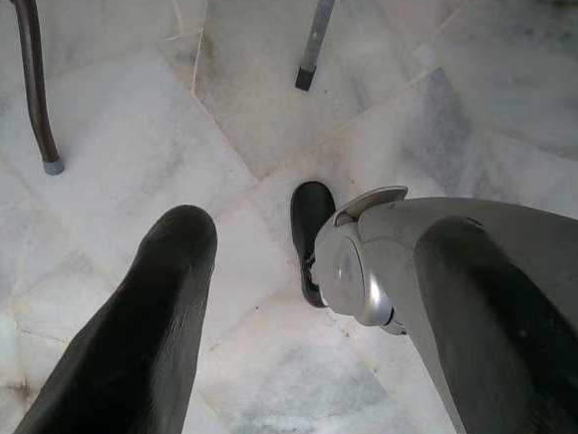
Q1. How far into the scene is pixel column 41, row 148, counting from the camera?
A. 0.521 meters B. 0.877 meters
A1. A

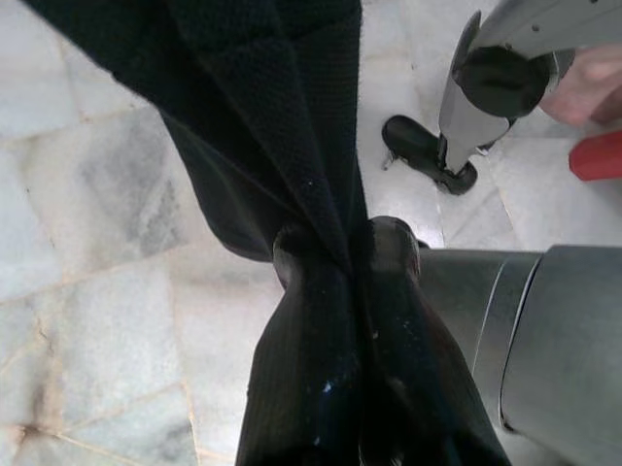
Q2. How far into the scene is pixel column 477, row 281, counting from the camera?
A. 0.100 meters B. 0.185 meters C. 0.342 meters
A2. B

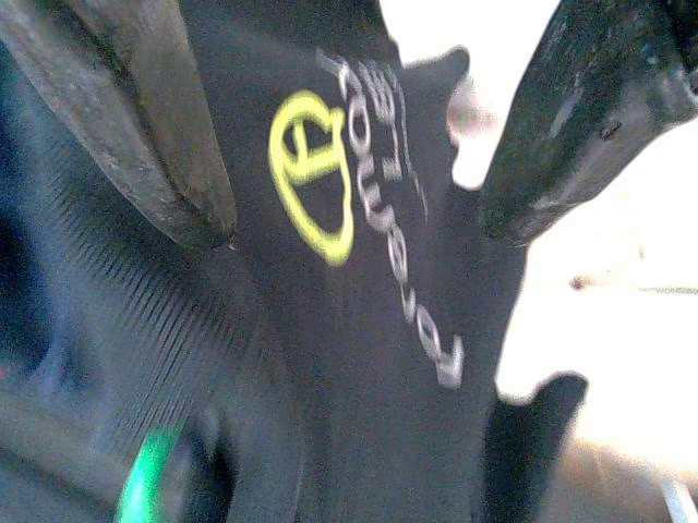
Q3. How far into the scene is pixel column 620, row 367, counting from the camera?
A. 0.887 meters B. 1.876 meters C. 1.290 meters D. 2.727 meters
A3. A

